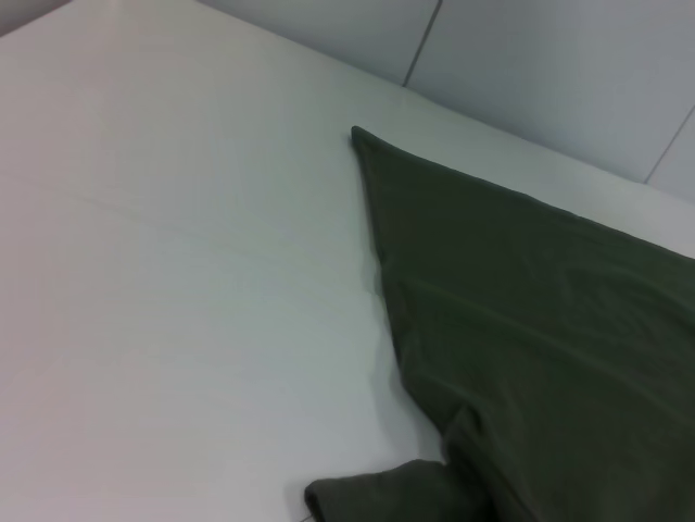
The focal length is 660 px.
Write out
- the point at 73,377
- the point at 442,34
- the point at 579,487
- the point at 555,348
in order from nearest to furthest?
the point at 73,377
the point at 579,487
the point at 555,348
the point at 442,34

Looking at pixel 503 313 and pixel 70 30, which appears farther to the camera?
pixel 70 30

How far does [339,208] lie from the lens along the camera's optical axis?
467mm

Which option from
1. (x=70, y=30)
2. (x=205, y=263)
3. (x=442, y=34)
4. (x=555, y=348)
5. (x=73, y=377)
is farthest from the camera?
(x=442, y=34)

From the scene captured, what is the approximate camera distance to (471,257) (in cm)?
47.9

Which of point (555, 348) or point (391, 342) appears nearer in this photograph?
point (391, 342)

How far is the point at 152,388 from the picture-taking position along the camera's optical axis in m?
0.25

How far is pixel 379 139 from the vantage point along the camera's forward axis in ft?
2.04

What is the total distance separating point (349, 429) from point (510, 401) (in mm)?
100

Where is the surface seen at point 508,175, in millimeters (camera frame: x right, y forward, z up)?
(183, 720, 97)

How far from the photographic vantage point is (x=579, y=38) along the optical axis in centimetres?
88.0

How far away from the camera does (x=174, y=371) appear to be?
0.859 feet

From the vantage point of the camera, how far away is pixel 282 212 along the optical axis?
0.43 metres

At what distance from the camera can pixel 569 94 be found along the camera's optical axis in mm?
917

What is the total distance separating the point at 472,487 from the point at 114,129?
1.037 feet

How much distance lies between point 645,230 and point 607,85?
10.55 inches

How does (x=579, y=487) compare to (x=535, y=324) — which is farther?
(x=535, y=324)

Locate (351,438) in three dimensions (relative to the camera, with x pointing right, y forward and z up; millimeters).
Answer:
(4, 268, -70)

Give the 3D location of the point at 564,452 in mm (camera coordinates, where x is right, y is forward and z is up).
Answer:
(105, 313, -88)

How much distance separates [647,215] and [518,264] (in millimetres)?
386

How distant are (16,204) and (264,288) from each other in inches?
4.89

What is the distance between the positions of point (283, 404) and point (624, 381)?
236 millimetres

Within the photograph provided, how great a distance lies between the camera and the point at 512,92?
0.92m
